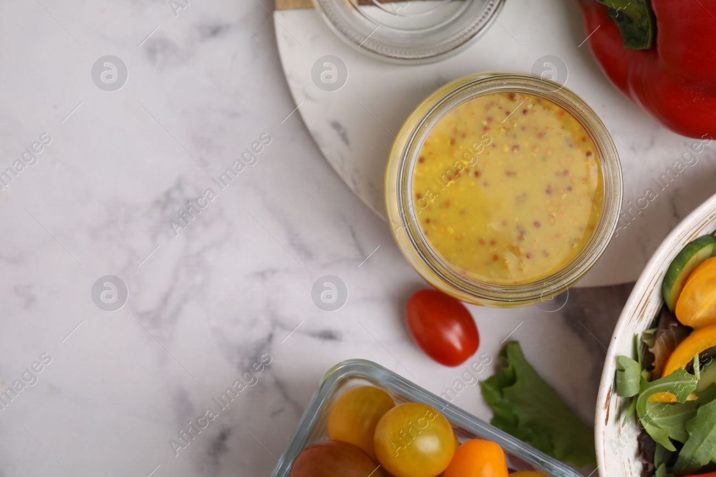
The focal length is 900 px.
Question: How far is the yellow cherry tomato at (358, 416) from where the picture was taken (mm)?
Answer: 312mm.

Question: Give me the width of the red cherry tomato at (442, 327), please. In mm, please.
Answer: 23mm.

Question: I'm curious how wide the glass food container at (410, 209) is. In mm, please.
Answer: 83mm.

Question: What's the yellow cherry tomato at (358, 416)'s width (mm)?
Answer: 22mm.

